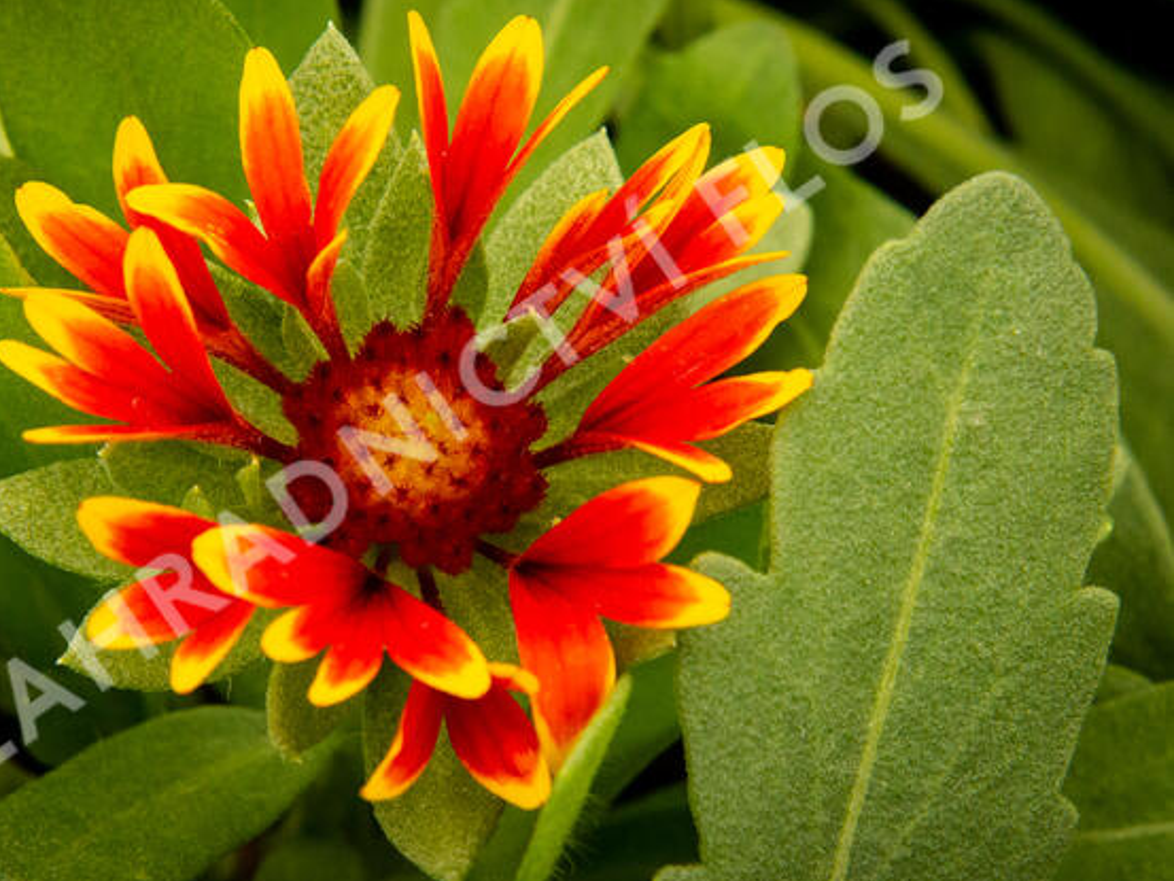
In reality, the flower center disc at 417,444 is 1.9 centimeters wide.
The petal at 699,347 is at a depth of 17.3 centimeters.
